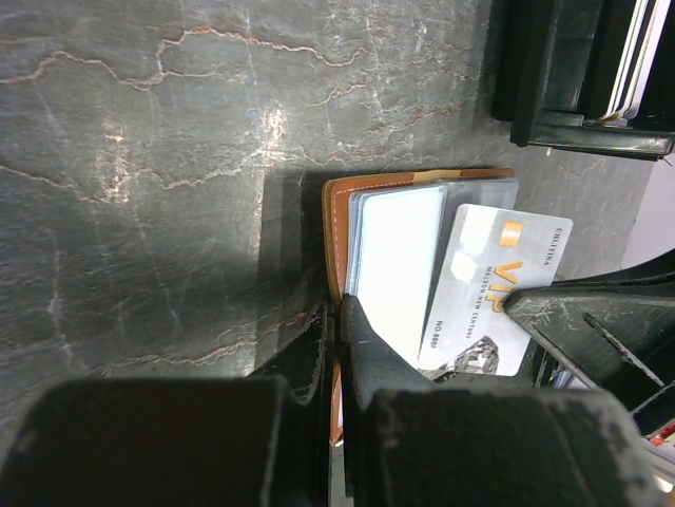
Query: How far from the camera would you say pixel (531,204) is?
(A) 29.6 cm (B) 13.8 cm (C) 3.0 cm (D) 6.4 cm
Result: (A)
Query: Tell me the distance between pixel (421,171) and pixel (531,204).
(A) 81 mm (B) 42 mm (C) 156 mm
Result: (C)
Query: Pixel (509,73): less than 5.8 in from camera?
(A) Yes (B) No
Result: (B)
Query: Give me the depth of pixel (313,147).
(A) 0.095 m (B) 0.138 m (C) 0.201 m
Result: (B)
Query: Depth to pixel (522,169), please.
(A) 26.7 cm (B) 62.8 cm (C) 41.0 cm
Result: (A)
